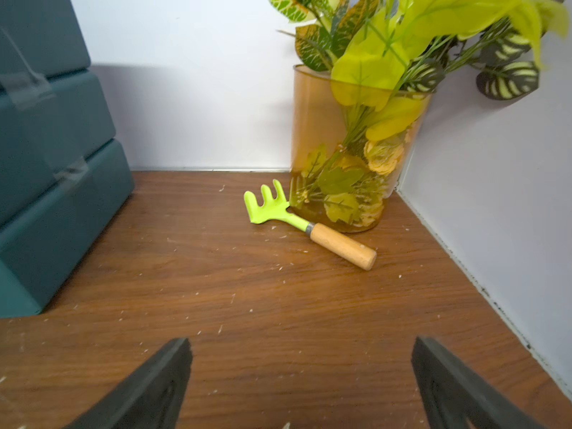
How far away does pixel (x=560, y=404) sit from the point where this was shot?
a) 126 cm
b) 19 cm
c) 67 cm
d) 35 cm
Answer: b)
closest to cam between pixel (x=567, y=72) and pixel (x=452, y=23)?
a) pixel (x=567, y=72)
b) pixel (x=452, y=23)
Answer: b)
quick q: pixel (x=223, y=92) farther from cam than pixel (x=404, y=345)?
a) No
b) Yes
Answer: b)
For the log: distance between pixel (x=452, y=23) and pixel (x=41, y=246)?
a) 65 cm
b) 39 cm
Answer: b)
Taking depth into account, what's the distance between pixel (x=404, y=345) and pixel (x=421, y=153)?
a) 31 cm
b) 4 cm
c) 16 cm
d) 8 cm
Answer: a)
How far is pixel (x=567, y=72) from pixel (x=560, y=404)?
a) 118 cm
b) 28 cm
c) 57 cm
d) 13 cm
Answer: b)
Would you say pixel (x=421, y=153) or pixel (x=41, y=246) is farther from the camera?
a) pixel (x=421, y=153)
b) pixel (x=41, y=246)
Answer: a)
